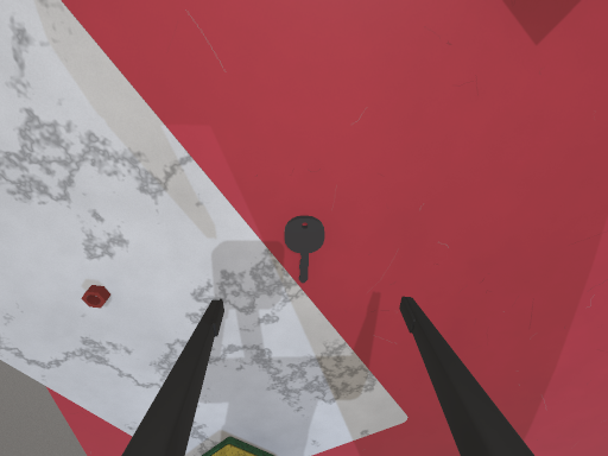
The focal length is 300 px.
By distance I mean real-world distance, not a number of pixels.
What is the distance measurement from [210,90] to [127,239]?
3.96 inches

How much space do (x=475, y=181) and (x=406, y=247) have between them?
53 mm

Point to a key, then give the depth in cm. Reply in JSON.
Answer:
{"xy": [304, 240], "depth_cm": 17.8}

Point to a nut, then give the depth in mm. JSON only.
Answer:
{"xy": [95, 299], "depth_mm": 197}

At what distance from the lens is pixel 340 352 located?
0.23 m

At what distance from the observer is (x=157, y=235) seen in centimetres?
17.8

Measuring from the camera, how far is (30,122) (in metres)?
0.15

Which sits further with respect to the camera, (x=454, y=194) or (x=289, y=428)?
(x=289, y=428)

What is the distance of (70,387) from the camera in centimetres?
24.3

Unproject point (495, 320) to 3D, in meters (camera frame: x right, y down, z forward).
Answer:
(0.139, 0.067, 0.218)

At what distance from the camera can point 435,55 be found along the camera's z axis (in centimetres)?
13.8

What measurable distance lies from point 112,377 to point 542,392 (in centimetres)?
35.9

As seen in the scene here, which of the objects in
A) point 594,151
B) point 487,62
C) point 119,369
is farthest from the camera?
point 119,369

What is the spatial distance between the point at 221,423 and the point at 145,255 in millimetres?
182

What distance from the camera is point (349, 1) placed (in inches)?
5.02

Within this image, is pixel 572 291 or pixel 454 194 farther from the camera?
pixel 572 291

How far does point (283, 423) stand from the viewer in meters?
0.27

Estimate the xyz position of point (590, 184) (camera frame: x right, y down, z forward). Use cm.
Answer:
(16.1, -2.4, 17.0)

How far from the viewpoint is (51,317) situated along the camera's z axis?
0.679 ft
